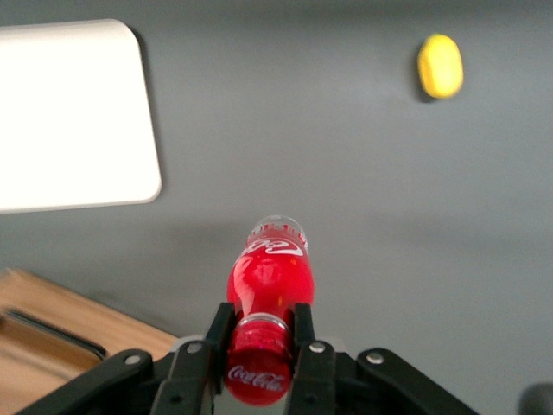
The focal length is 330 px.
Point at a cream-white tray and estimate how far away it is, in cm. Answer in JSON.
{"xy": [73, 112], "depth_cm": 51.4}
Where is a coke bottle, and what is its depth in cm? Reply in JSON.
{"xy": [270, 277], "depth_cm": 16.4}
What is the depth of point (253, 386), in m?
0.12
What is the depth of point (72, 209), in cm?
55.4
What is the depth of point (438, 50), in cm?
45.2
